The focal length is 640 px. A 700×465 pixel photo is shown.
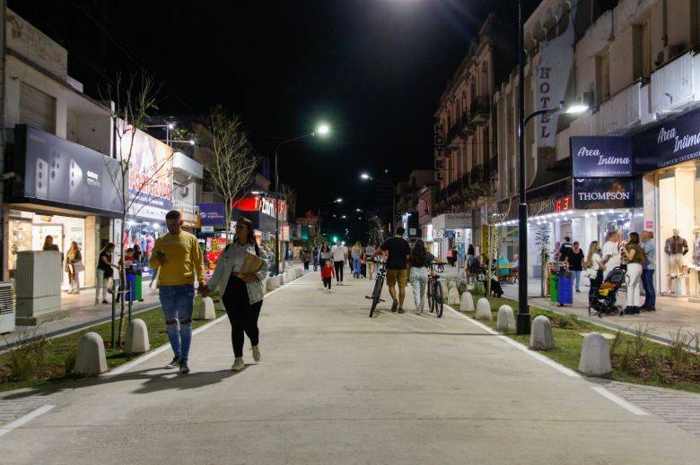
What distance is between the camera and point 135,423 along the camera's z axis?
5.54 metres

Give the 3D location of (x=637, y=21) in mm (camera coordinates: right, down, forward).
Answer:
(8492, -6227, 18891)

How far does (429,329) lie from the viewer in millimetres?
11953

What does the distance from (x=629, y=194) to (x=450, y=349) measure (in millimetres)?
12413

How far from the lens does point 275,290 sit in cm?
2306

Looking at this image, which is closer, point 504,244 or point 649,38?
point 649,38

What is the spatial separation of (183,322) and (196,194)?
30.0 m

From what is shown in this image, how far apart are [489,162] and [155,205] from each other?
1932cm

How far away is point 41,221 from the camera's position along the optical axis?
20.8 meters

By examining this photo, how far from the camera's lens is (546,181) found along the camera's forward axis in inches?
1076

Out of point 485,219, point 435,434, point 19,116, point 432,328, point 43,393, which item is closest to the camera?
point 435,434

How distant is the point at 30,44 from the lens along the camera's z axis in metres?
18.3

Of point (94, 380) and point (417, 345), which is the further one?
point (417, 345)

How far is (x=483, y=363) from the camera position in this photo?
8492mm

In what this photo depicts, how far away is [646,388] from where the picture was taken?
23.6 feet

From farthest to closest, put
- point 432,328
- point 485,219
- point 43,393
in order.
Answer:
point 485,219
point 432,328
point 43,393

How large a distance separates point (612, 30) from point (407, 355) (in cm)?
1626

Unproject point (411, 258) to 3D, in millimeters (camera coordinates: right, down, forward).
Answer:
(1407, 596, 14641)

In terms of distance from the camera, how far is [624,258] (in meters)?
14.8

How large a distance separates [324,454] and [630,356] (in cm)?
538

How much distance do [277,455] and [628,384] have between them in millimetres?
4642

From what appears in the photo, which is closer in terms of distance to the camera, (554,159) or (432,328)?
(432,328)

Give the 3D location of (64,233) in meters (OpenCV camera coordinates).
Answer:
(-9.94, 0.03, 22.25)
